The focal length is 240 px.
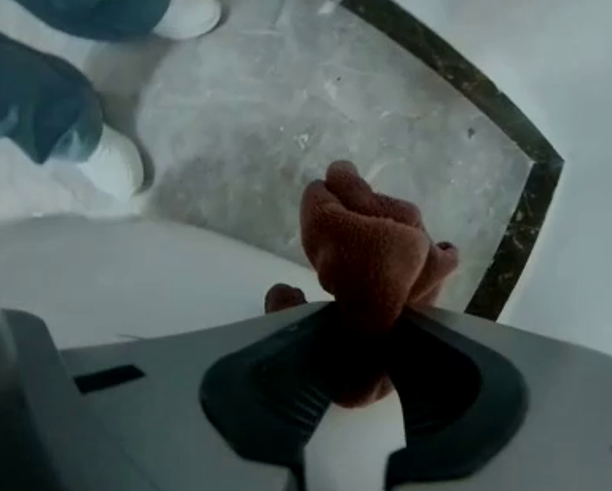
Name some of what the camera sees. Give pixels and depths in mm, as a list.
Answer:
- red-brown cloth (367,243): 93 mm
- grey stone floor (297,99): 381 mm
- dark strip (510,227): 456 mm

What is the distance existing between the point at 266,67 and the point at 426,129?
333 mm

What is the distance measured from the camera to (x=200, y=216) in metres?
0.440

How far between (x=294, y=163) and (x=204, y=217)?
0.616 ft

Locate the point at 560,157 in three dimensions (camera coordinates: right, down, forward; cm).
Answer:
(57.7, -17.3, 32.8)

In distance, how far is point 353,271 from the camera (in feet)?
0.317

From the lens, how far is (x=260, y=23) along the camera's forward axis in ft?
1.100

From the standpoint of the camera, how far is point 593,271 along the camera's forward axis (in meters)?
0.244

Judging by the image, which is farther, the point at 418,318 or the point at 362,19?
the point at 362,19

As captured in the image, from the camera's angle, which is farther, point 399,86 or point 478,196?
point 478,196

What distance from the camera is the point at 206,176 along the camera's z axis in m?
0.419

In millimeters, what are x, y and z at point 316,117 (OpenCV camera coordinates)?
(10, -225, 391)

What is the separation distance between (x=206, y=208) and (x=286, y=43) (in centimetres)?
33.1

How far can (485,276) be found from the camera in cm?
49.6

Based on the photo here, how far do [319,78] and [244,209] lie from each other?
0.273 metres

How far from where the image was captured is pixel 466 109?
0.382 meters

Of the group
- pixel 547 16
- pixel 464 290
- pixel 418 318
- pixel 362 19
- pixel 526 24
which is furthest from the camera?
pixel 464 290

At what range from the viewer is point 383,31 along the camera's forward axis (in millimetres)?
329
